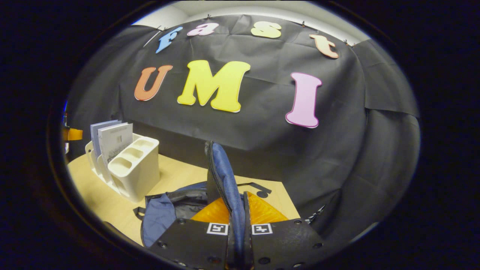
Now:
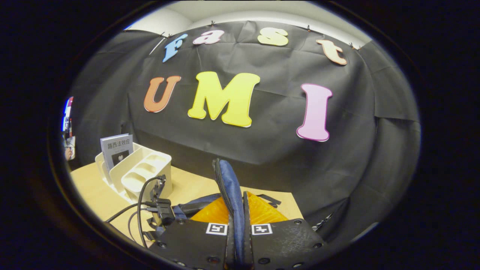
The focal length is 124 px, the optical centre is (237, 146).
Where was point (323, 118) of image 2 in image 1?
[312, 105]
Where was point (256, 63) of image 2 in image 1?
[247, 53]
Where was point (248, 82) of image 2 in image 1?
[238, 69]
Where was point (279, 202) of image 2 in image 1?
[269, 191]
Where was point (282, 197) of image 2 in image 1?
[273, 186]
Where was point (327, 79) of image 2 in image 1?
[318, 69]
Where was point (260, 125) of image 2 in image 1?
[249, 110]
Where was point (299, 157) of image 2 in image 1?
[288, 143]
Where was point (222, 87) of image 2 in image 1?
[213, 75]
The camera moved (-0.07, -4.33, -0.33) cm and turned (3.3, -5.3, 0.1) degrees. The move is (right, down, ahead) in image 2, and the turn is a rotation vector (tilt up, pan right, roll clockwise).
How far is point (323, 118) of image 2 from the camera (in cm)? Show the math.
In image 1: (312, 105)
Lens distortion: too large to triangulate
Depth ≈ 41.4 cm
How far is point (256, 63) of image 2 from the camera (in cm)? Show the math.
In image 1: (247, 53)
Lens distortion: too large to triangulate
Depth ≈ 49.3 cm
